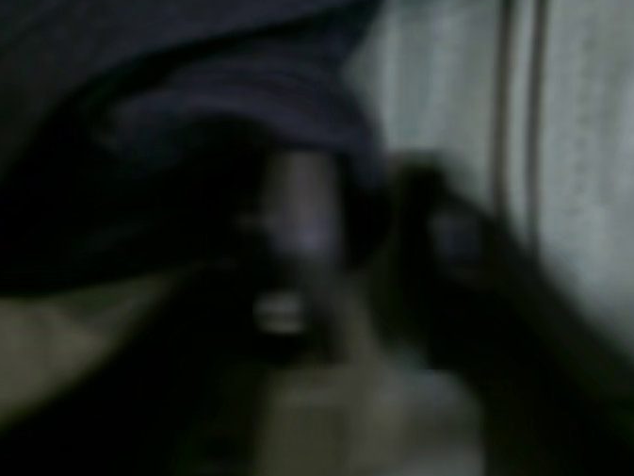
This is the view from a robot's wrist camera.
Give the depth of the spot at pixel <386, 195> relative to the camera.
a: 7.5 inches
b: 1.1 inches
c: 4.0 inches
d: 2.1 inches

c

Give the depth of the spot at pixel <382, 30> relative to the camera.
a: 1.8 inches
b: 0.9 inches
c: 3.9 inches
d: 8.2 inches

c

Give the depth of the spot at pixel <59, 53> relative to the camera.
a: 2.0 inches
b: 8.4 inches
c: 4.1 inches

c

Give the depth of the spot at pixel <382, 373> relative to the camera.
a: 4.4 inches
b: 2.4 inches

a

Give the depth of the spot at pixel <327, 459> relative to the camera.
a: 4.8 inches
b: 2.6 inches

a

Give the depth of the spot at pixel <382, 422> relative to the camera.
a: 2.7 inches
b: 1.6 inches
c: 4.6 inches

c

